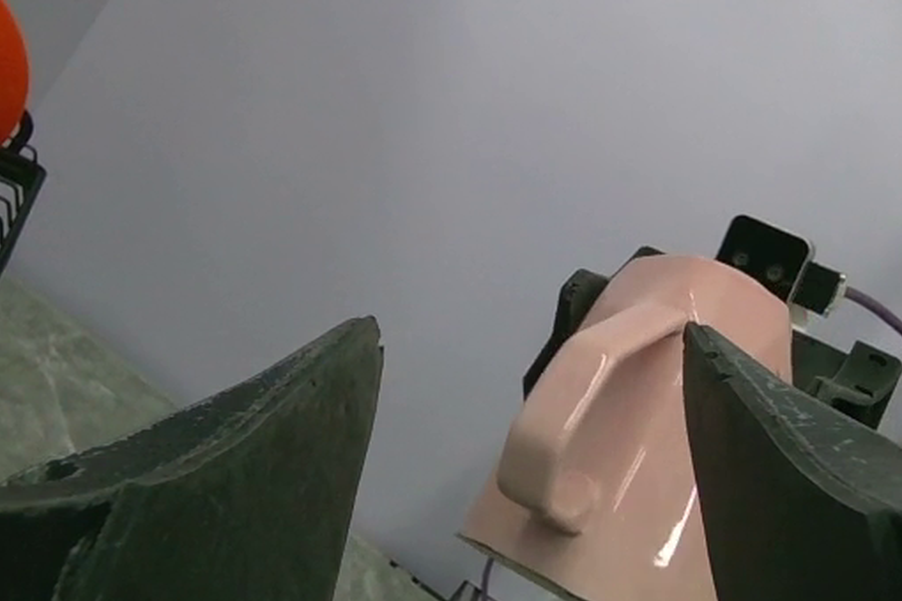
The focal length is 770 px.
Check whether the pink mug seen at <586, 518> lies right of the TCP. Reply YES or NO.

YES.

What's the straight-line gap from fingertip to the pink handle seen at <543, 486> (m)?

0.046 m.

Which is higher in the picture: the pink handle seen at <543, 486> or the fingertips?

The fingertips.

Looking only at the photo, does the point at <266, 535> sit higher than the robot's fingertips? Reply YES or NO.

NO.

